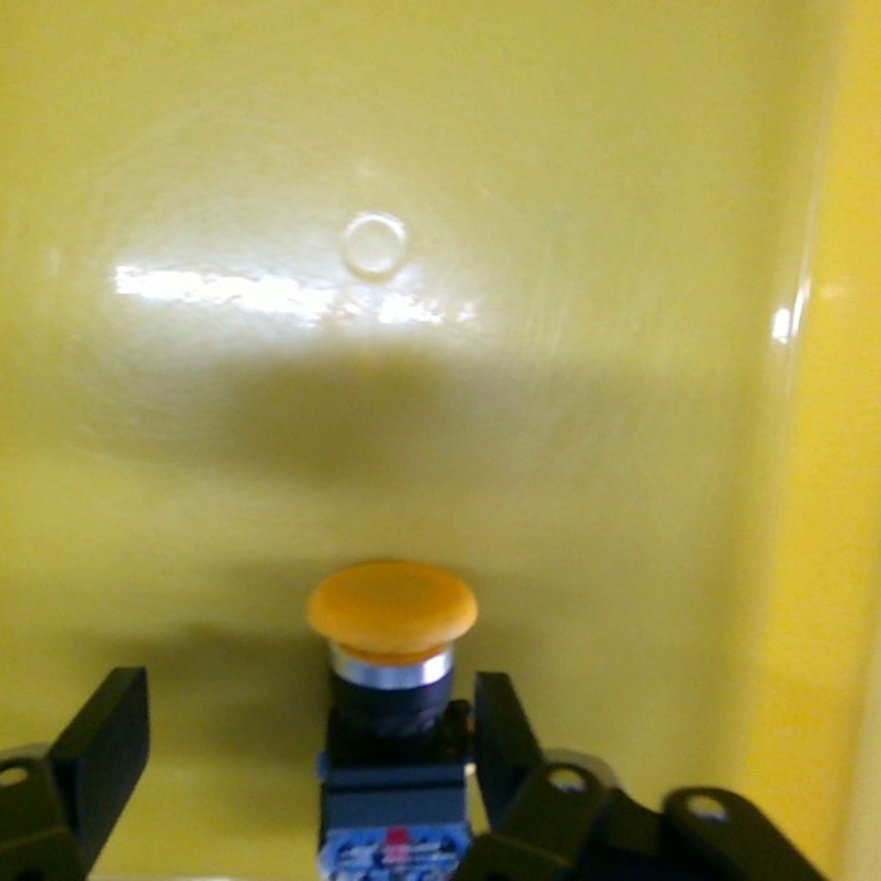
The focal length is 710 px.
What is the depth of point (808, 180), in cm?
17.1
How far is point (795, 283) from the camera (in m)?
0.174
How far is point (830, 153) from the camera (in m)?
0.169
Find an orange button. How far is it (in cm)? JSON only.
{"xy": [393, 613], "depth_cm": 15.8}
